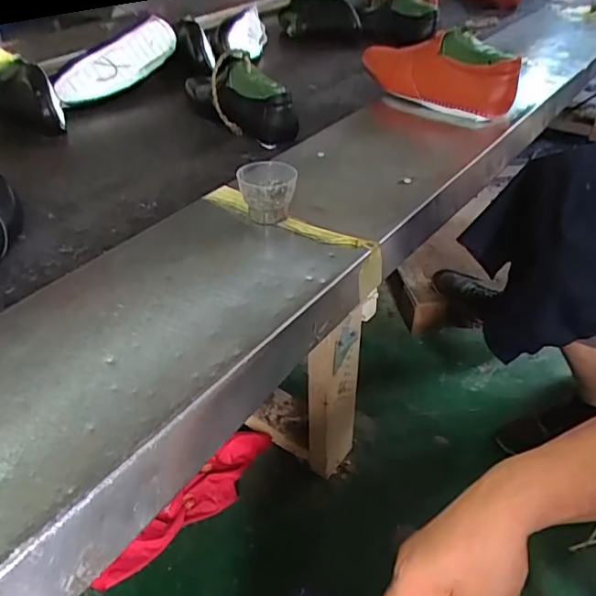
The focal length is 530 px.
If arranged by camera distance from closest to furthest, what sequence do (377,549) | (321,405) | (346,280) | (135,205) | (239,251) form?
(346,280) → (239,251) → (135,205) → (321,405) → (377,549)

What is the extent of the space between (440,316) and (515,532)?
112.1cm

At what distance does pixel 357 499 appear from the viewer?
3.604 feet

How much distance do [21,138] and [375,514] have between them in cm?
98.1

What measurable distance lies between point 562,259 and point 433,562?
2.466 feet

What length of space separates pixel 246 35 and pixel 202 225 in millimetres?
787

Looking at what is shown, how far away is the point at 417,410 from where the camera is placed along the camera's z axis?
1248 millimetres

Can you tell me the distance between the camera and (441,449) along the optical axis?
1.172 meters

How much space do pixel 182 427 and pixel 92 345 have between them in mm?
122

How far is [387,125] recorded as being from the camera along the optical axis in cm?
82.9

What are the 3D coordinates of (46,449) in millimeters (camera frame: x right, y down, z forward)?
(-179, 107, 373)

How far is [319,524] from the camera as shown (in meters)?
1.065

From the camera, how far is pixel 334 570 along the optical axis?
1.012 meters

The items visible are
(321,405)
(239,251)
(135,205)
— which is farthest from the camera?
(321,405)

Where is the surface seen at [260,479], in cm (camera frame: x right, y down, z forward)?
(-7.8, 37.4, 108.7)

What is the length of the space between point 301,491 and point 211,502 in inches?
7.28

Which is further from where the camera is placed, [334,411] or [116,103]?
[116,103]

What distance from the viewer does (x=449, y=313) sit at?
142.6 centimetres

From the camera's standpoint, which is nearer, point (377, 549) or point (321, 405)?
point (321, 405)

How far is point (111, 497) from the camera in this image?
0.344 metres

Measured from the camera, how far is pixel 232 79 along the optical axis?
85.9 centimetres

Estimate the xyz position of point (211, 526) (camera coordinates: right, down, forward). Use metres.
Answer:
(-0.168, 0.447, 1.023)

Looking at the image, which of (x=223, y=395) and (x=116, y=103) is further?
(x=116, y=103)
